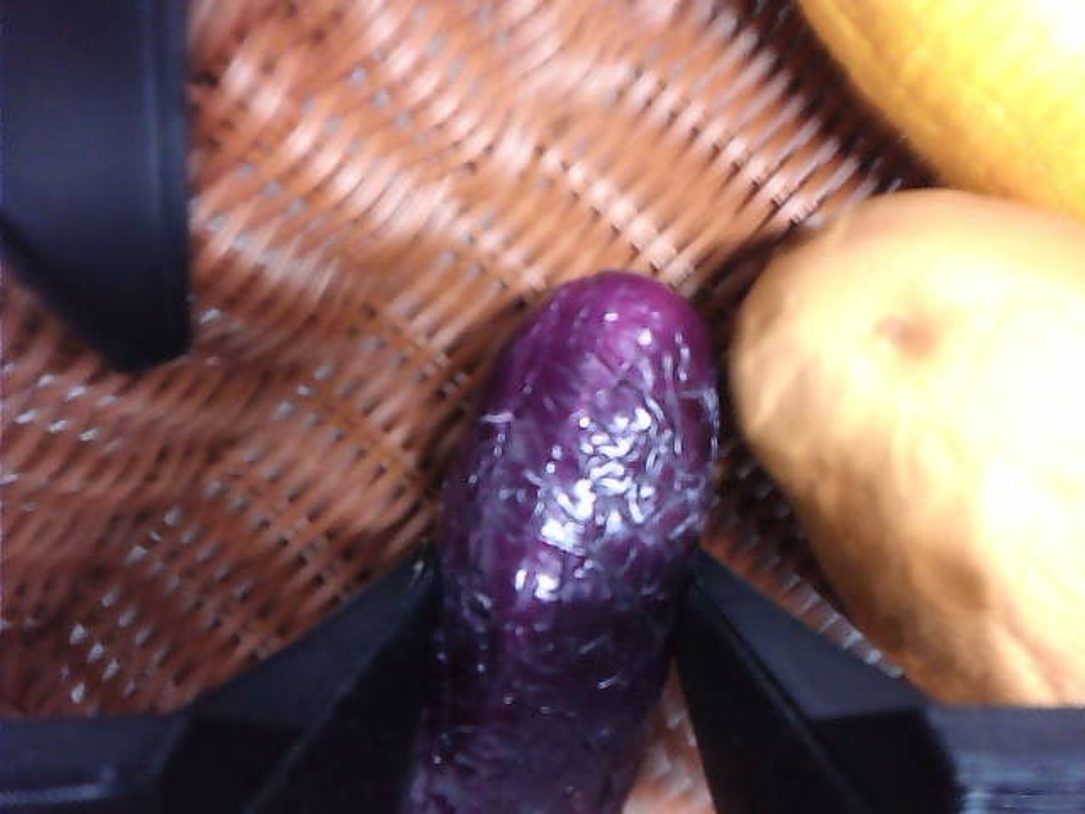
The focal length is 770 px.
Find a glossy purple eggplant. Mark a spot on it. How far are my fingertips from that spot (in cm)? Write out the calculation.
Where the fingertips would meet: at (555, 563), depth ≈ 13.3 cm
Glossy purple eggplant: at (577, 528), depth ≈ 9.7 cm
Forward = object depth − fingertip depth = 9.7 − 13.3 = -3.6 cm
Right of the fingertips ≈ 0.3 cm
Down from the fingertips ≈ -1.2 cm
Distance = √(forward² + right² + down²) = √((-3.6)² + 0.3² + (-1.2)²) = 3.8 cm
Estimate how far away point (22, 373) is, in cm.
11.2
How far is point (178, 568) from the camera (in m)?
0.14
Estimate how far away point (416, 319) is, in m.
0.13
